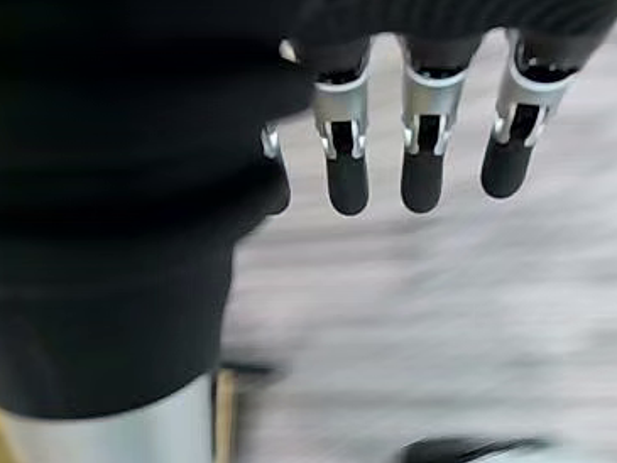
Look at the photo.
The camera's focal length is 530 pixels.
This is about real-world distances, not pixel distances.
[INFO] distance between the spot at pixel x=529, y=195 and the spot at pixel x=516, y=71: 51.6 cm
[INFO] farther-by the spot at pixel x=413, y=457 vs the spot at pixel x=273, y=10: 48.1 cm
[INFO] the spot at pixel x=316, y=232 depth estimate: 67.5 cm
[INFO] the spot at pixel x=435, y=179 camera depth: 19.4 cm
